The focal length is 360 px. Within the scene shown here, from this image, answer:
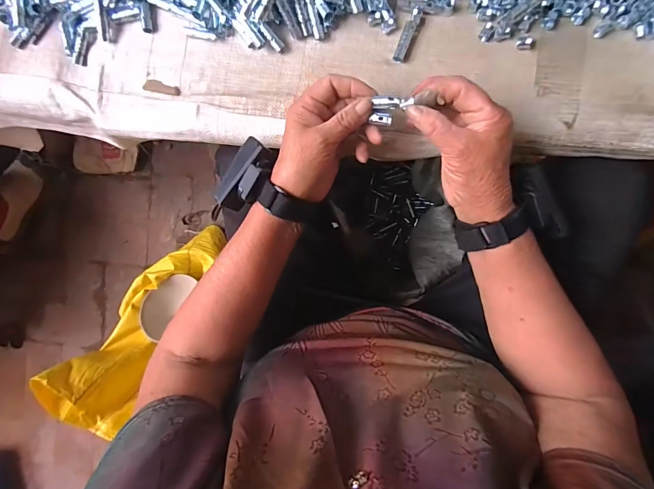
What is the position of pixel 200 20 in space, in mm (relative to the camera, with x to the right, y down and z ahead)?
(-137, -244, 391)

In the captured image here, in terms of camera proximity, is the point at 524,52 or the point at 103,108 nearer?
the point at 524,52

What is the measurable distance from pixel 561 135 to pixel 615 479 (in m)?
0.28

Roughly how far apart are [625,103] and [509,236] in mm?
183

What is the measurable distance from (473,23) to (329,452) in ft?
1.35

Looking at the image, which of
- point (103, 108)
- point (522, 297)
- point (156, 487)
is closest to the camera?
point (156, 487)

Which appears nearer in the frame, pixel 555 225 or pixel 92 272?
pixel 555 225

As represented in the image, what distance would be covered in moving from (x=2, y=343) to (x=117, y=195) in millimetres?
500

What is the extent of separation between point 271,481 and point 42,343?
1.04 m

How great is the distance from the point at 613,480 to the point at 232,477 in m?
0.26

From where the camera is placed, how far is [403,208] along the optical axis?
2.326 ft

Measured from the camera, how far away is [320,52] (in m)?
0.38

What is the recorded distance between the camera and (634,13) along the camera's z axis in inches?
13.14

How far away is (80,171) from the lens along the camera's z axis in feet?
3.07

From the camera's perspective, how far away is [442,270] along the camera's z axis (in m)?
0.58

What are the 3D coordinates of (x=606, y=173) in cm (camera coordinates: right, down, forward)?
(27.1, -6.9, 34.9)

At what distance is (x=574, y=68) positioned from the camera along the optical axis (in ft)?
1.14

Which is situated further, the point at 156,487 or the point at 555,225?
the point at 555,225

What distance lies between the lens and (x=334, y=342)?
362 millimetres

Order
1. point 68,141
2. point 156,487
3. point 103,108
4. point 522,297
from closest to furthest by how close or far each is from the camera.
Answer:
point 156,487, point 522,297, point 103,108, point 68,141

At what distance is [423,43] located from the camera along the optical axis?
0.37m

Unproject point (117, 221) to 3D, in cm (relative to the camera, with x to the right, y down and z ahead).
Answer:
(-54.2, -6.0, 92.9)

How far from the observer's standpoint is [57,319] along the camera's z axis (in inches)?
38.24
